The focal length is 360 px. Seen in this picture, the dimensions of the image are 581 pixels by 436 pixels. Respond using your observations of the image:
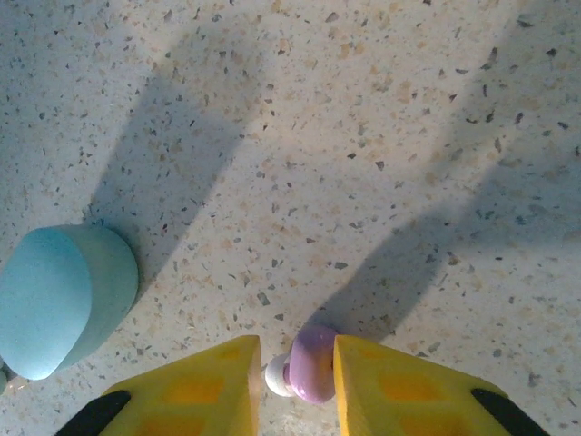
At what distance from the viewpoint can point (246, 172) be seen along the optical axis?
115 millimetres

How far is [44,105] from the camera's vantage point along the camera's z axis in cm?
14.6

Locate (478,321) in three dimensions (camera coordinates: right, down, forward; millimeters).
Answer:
(49, 26, 93)

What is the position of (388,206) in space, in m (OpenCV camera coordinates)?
(0.027, -0.004, 0.100)

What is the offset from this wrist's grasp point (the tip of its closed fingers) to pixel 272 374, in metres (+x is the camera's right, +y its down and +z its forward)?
(-0.007, 0.011, 0.013)

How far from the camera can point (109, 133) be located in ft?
0.441

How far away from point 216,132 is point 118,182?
0.046 meters

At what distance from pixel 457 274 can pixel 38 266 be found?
0.420 feet

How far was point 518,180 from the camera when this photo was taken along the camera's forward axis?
8.8 cm

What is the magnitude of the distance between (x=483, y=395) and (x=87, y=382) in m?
0.151

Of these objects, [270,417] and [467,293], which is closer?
[467,293]

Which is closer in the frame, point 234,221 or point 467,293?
point 467,293

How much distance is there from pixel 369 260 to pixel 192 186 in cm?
6.4

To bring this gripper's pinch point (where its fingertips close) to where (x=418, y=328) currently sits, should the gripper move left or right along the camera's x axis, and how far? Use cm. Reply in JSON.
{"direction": "right", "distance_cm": 3.4}

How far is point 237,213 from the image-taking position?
0.384ft

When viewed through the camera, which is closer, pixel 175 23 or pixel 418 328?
pixel 418 328

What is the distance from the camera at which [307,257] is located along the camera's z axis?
10.9 centimetres

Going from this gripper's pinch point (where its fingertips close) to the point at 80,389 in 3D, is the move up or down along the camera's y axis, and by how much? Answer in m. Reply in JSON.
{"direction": "down", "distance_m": 0.036}

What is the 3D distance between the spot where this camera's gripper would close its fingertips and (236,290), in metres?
0.035

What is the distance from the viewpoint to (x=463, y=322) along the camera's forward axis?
0.095m

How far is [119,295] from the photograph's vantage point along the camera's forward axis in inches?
4.72

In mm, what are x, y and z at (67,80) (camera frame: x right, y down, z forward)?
(-90, -57, 141)

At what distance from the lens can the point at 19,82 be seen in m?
0.151

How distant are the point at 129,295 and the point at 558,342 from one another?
0.129 metres
